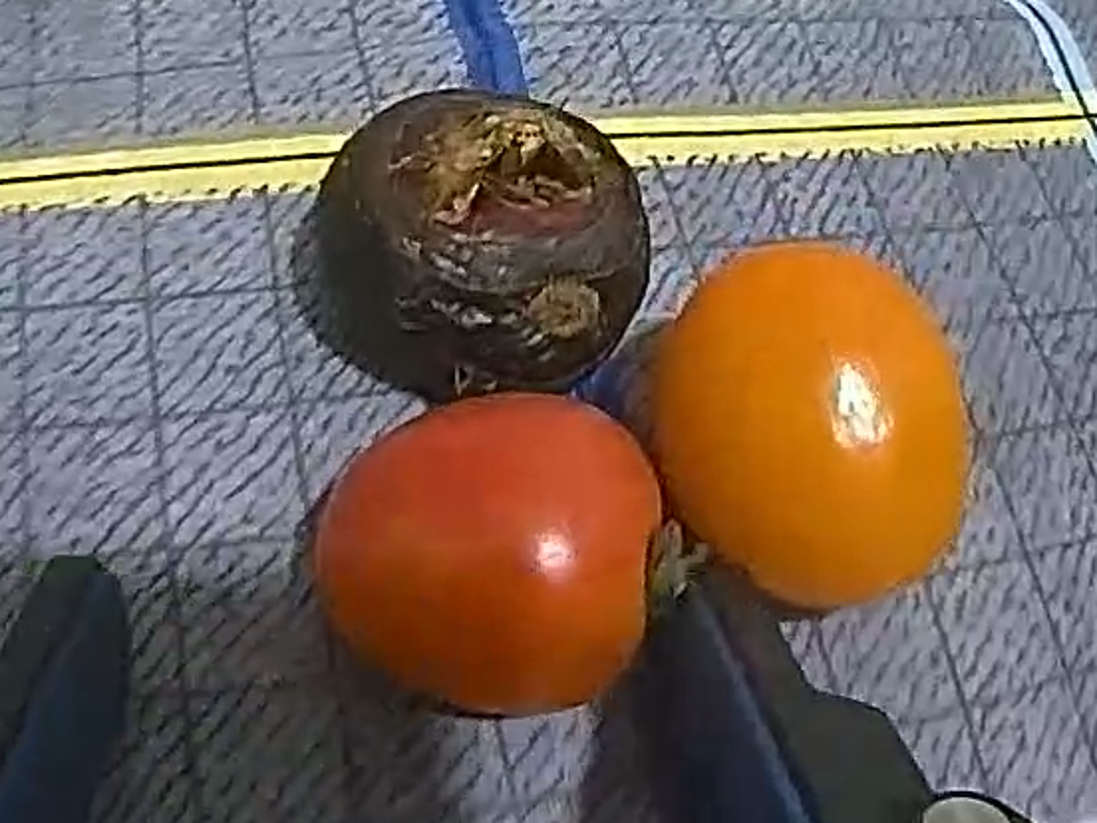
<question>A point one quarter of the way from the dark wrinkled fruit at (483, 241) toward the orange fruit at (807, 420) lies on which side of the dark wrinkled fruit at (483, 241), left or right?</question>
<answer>Right.</answer>
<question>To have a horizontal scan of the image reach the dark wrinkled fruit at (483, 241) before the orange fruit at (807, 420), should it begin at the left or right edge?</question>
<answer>Left.</answer>
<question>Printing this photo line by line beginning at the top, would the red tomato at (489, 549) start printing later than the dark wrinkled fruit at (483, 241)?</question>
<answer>Yes.</answer>
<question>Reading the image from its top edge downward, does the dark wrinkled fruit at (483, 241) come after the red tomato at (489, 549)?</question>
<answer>No.</answer>
